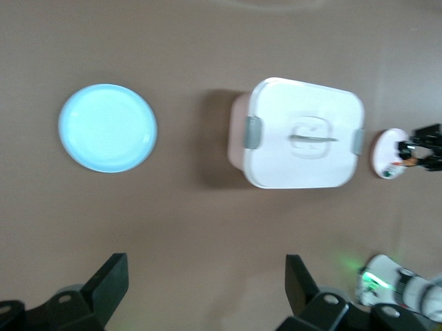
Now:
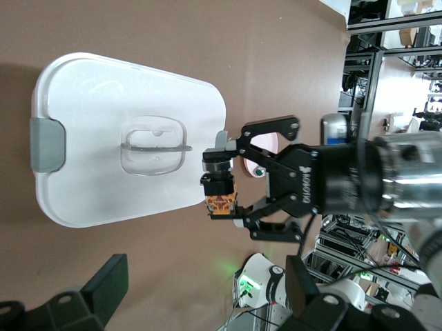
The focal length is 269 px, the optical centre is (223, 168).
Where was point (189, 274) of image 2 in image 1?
[318, 256]
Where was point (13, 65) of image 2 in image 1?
[225, 89]
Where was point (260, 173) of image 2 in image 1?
[388, 175]
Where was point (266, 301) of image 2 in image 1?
[393, 301]
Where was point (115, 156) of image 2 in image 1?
[287, 142]
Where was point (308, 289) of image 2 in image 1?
on the gripper
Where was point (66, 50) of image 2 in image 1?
[251, 77]
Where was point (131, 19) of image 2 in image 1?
[290, 52]
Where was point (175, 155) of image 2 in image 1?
[323, 146]
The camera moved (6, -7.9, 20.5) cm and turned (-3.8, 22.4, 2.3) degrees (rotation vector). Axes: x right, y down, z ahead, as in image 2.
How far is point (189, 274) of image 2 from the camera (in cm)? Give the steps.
Same point in image 1: (318, 256)
Lens distortion: small
Without the rotation = (318, 256) rotated by (3.8, -22.4, -2.3) degrees = (211, 231)
Disparity in y = 231 - 274 = -43 px
Pixels from centre = 231 - 168 = 63 px
Depth = (focal length × move down - pixels from centre × move ahead) / disparity = (269 × (-7.9) - 63 × 20.5) / (-43) = (-2125.1 - 1291.5) / (-43) = -3416.6 / (-43) = 79.5 cm
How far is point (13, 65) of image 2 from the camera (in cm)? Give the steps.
Same point in image 1: (225, 89)
Lens distortion: small
Without the rotation = (225, 89) rotated by (3.8, -22.4, -2.3) degrees = (109, 64)
Disparity in x = 109 - 13 = 96 px
Pixels from centre = 109 - 223 = -114 px
Depth = (focal length × move right - pixels from centre × move ahead) / disparity = (269 × 6 - (-114) × 20.5) / 96 = (1614 - (-2337)) / 96 = 3951 / 96 = 41.2 cm
